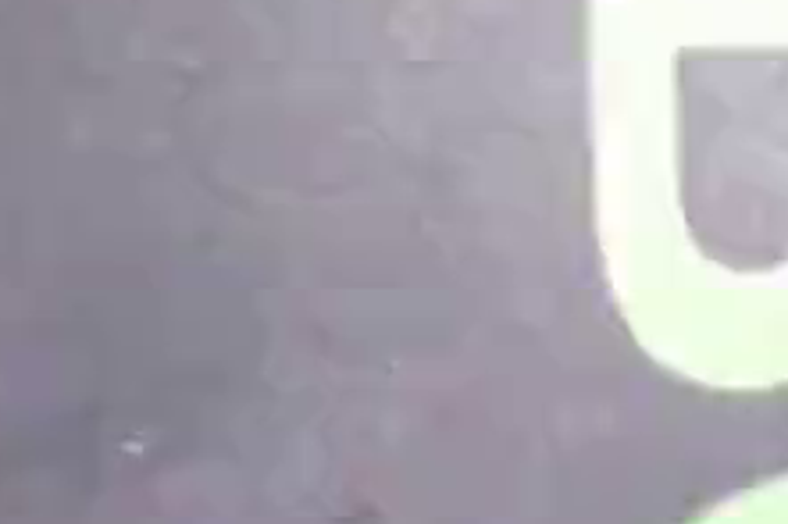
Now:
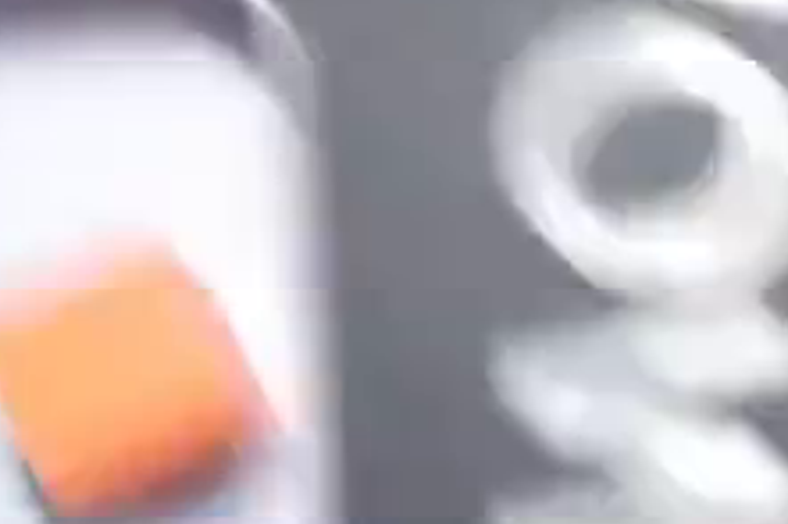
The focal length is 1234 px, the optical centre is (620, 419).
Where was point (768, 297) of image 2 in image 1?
out of view
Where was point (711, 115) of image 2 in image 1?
out of view
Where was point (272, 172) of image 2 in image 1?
out of view
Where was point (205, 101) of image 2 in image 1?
out of view
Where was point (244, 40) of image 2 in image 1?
out of view
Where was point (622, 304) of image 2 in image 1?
out of view
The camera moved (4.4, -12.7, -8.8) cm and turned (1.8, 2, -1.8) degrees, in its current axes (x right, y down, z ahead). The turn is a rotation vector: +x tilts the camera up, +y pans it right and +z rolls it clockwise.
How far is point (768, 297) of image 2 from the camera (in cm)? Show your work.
Same point in image 1: out of view, so can't triangulate
Depth by eye ≈ 22.9 cm
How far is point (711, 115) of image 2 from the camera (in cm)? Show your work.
Same point in image 1: out of view, so can't triangulate
Depth by eye ≈ 23.2 cm
